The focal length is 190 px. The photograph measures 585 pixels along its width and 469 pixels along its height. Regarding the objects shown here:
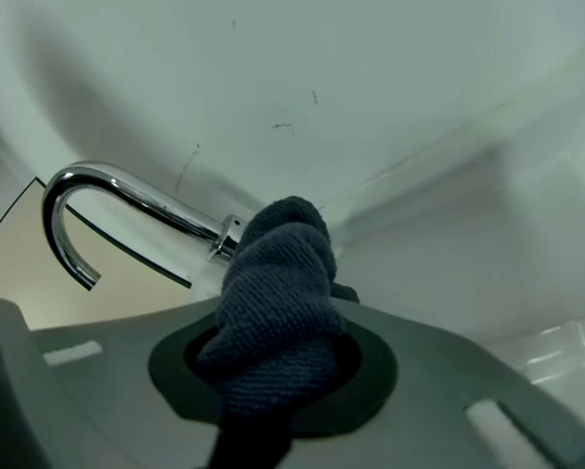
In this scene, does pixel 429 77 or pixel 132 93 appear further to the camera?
pixel 132 93

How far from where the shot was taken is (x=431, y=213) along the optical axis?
0.395 ft

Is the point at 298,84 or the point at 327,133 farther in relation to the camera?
the point at 327,133

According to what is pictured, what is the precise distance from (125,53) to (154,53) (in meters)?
0.035

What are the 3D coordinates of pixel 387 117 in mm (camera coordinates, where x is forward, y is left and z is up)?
(94, -59, 68)

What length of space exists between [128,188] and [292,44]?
0.450 ft

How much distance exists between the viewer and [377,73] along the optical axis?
75mm

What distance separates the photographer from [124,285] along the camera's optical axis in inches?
25.19

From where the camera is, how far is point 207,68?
87 mm

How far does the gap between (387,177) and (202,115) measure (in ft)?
0.495

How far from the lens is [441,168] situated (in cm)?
10.6

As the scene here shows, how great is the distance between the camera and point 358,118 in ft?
0.326

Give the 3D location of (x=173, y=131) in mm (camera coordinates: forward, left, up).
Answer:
(135, 108, 90)

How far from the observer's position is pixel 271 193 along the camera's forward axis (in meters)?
0.178

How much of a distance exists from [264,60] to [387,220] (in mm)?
142

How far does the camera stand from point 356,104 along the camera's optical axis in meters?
0.093

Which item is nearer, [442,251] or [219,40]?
[219,40]

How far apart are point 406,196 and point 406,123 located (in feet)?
0.177

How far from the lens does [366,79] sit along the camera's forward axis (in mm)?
79

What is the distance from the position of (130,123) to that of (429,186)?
0.902 feet

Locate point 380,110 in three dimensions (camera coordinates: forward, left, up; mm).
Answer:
(92, -54, 71)
